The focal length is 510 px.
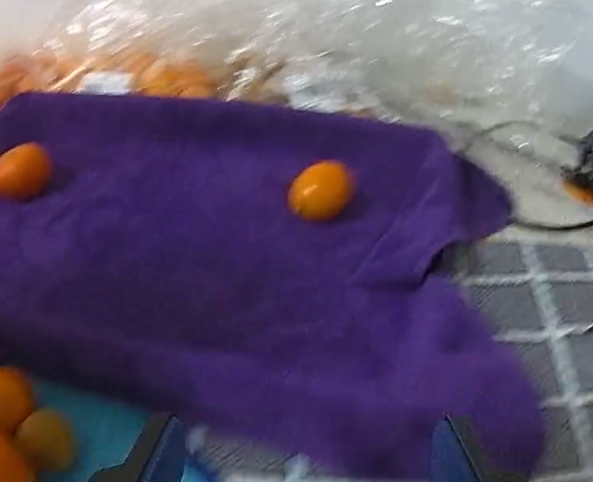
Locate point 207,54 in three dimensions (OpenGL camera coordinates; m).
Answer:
(-0.074, 0.159, -0.406)

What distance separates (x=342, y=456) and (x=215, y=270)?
0.12 m

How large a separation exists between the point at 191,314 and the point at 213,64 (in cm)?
24.6

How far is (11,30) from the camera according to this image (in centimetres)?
46.0

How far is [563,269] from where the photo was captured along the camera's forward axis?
0.27 m

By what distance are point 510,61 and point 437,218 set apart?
20.2 centimetres

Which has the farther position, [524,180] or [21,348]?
[524,180]

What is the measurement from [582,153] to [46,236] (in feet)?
1.33

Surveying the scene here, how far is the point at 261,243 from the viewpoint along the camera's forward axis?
279mm

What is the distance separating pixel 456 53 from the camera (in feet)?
1.23

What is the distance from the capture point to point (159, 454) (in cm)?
9.0

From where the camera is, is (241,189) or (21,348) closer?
(21,348)

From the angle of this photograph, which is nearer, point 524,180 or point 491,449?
point 491,449

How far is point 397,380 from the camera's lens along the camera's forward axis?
7.02 inches

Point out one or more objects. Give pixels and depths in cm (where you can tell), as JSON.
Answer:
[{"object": "blue sheet", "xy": [132, 434]}, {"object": "purple cloth", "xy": [198, 261], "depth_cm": 26.8}]

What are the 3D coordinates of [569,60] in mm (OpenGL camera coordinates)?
(264, 184, -427)

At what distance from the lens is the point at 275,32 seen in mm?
392

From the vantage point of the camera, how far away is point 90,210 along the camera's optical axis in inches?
11.86
